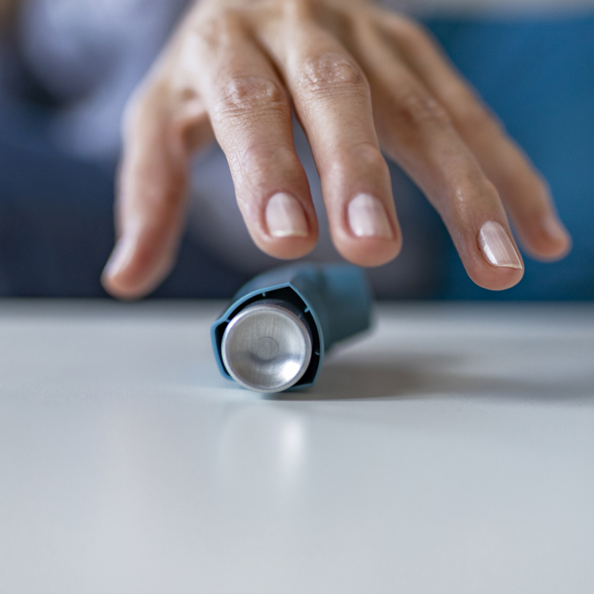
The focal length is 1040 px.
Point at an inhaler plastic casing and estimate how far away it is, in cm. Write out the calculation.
Pixel: (289, 324)
Endpoints: (218, 367), (366, 278)
Apparent size = √((366 - 218)² + (367 - 278)²) = 173 px
Physical size ≈ 4.6 cm
Distance = focal length × physical size / apparent size = 1040 × 4.6 / 173 = 27.7 cm
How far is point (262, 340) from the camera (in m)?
0.273
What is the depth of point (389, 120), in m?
0.351
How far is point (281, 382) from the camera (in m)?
0.274
